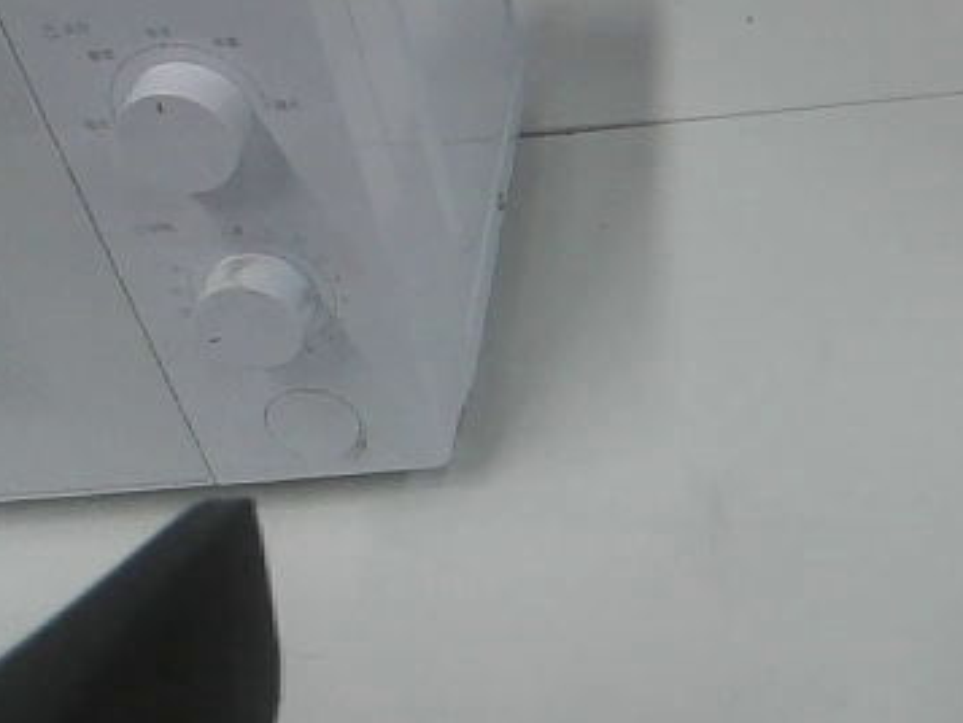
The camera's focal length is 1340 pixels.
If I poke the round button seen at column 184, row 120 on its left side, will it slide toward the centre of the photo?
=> yes
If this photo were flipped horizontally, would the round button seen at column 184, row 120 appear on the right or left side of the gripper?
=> right
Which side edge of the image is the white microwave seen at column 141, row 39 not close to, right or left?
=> right
